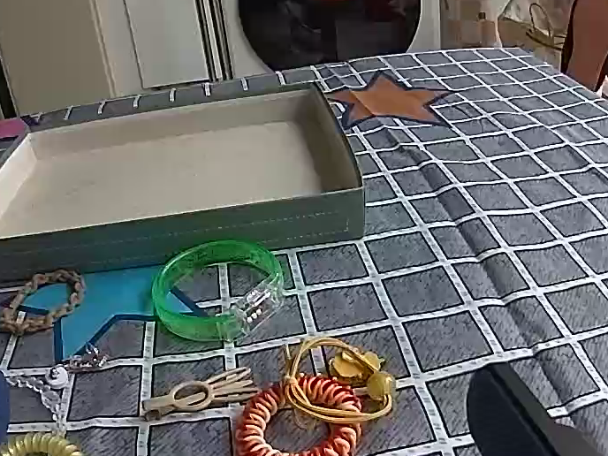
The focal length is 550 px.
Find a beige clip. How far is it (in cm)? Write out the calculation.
Location: (232, 385)
Opposite edges: (142, 410), (254, 381)
Span in pixels = √((254 − 142)² + (410 − 381)²) = 116 px
Actual span ≈ 5.5 cm
Depth = focal length × actual span ÷ span in pixels = 550 × 5.5 ÷ 116 = 26.1 cm
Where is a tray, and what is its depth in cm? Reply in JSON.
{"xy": [129, 190], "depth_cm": 43.9}
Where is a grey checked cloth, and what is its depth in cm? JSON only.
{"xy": [542, 234], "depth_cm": 31.3}
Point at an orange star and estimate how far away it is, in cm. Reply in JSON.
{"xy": [380, 98], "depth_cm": 53.8}
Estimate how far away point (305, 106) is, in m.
0.506
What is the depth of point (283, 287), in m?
0.302
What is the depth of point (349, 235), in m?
0.339
